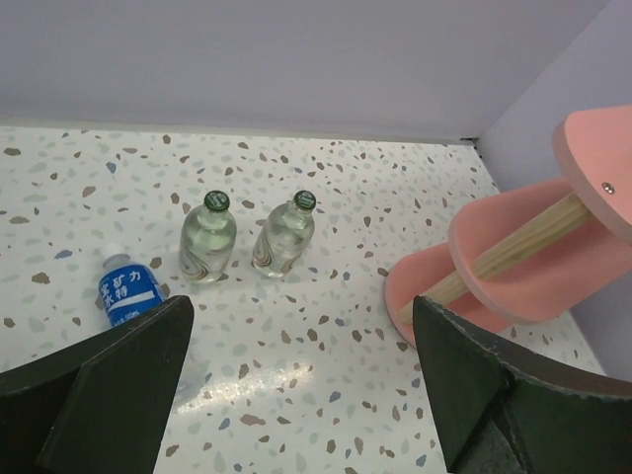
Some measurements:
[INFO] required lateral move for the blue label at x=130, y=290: left
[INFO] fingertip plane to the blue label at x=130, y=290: 0.168 m
